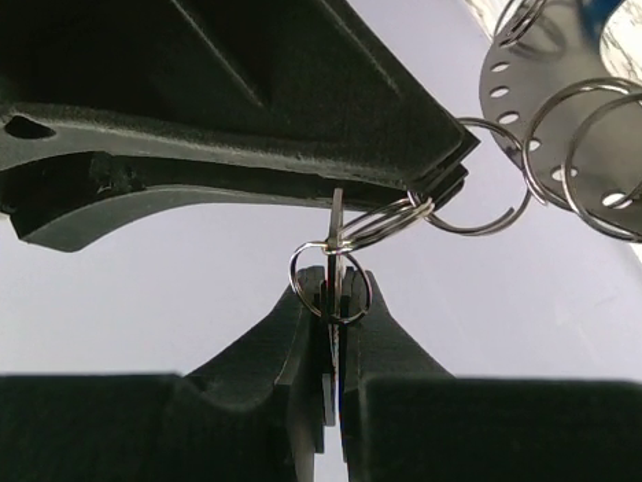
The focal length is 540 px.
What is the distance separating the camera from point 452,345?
2.169ft

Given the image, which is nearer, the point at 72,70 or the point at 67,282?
the point at 72,70

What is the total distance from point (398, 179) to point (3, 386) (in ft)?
0.23

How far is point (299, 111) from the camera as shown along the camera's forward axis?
9.8 centimetres

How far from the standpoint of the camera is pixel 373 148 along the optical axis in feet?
0.31

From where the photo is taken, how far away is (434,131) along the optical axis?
9.1cm

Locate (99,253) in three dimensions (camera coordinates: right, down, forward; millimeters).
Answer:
(-304, 16, 766)

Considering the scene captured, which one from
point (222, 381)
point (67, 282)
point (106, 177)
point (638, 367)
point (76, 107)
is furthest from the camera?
point (67, 282)

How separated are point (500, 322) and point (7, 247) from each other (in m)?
0.68

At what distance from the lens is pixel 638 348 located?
2.047 ft

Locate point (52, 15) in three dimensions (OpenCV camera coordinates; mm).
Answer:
(-54, -46, 110)

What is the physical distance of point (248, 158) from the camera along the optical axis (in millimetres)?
102

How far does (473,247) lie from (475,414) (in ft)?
2.24

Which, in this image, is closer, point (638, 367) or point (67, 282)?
point (638, 367)

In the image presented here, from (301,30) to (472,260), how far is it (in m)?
0.62

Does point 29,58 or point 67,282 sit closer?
point 29,58

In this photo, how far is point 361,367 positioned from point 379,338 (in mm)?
14

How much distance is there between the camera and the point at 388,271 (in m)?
0.70

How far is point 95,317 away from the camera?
739 millimetres

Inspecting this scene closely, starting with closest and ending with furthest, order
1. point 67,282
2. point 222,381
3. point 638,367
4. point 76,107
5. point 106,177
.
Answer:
point 222,381
point 76,107
point 106,177
point 638,367
point 67,282

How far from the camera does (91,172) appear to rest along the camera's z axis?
0.15 meters

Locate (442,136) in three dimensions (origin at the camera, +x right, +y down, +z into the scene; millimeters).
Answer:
(21, -18, 91)

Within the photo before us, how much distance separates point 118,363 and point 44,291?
0.15 metres
